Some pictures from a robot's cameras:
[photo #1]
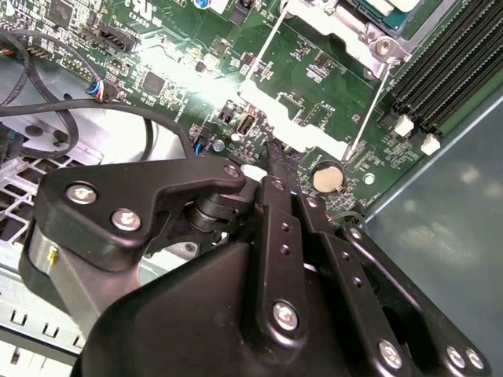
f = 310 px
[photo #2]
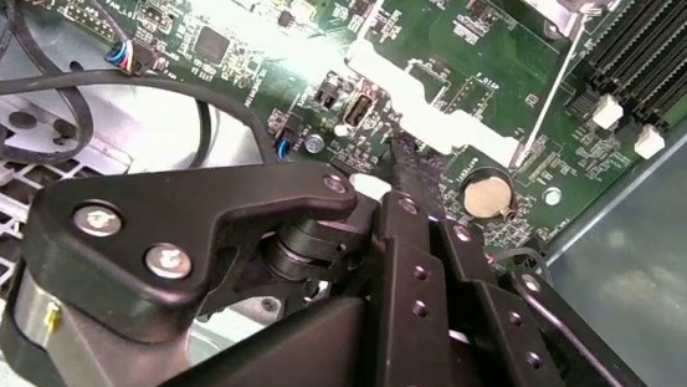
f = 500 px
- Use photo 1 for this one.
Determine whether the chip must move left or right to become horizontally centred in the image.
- right
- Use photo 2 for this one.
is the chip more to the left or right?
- left
